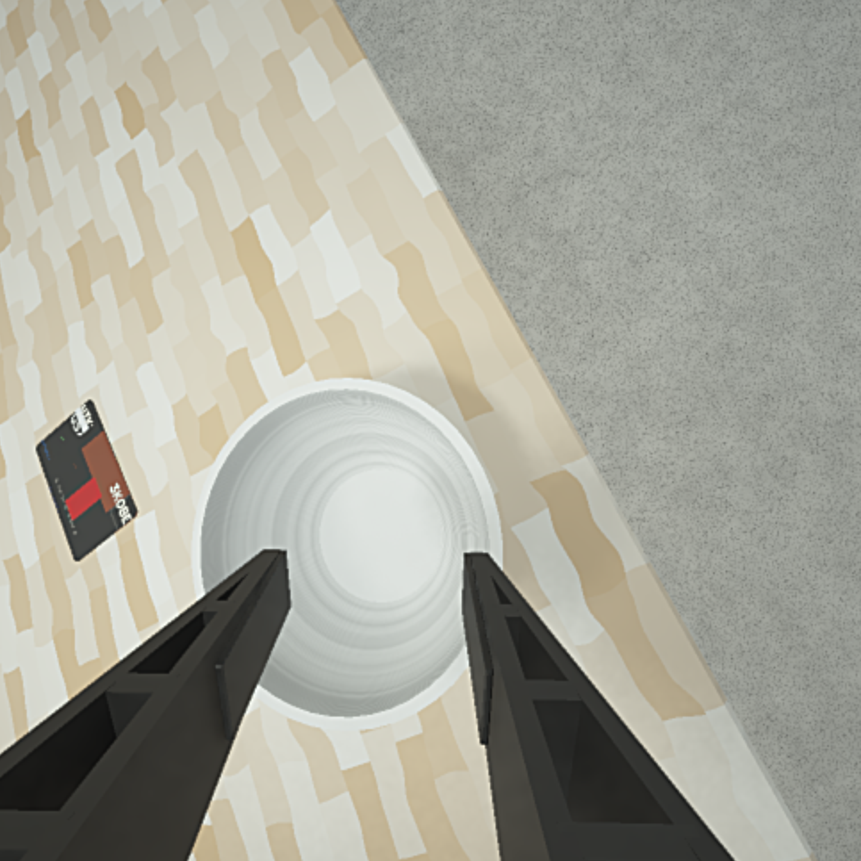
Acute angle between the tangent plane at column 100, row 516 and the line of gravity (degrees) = 90
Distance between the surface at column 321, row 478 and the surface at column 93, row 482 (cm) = 16.0
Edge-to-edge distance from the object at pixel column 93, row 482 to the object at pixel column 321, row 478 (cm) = 9.9
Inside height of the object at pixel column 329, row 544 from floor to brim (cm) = 4.7
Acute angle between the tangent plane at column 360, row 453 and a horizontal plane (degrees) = 49
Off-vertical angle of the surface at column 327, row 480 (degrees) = 43
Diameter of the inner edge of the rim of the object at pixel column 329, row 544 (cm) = 11.5
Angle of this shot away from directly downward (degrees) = 17
